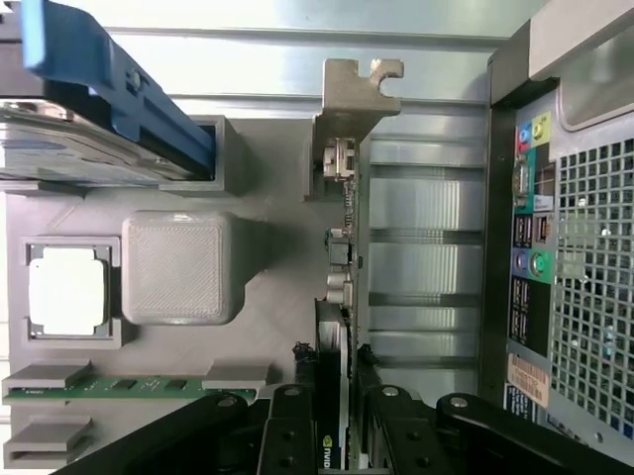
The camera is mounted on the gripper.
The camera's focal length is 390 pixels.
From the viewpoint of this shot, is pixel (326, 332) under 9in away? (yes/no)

yes

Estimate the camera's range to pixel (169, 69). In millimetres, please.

The depth is 237mm.

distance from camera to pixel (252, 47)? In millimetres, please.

Depth: 236mm.

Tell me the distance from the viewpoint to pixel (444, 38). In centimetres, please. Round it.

That's 24cm.

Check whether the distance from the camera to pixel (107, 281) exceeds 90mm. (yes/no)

yes

